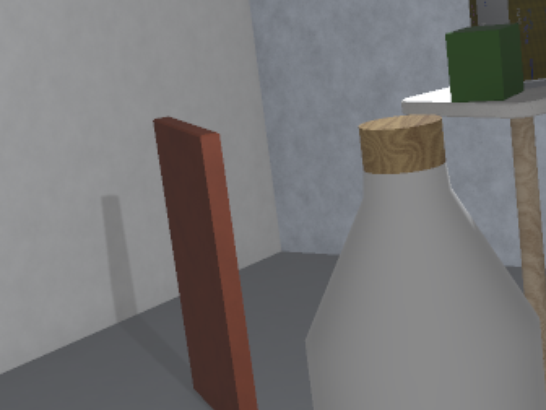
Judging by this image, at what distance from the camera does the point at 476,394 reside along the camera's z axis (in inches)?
16.58

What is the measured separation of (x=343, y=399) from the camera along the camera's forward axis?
434mm

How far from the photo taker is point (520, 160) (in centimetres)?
71.2

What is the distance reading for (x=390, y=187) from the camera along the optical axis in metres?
0.435

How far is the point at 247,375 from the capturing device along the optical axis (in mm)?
2580
